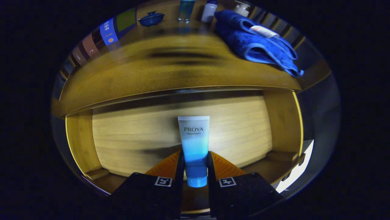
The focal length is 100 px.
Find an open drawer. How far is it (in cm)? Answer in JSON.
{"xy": [137, 138], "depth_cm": 16.6}
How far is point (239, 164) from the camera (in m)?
0.187
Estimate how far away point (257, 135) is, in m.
0.206
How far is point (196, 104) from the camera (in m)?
0.198
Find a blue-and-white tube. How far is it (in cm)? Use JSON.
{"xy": [194, 143], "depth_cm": 11.8}
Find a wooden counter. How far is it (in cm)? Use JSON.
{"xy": [127, 73], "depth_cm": 8.1}
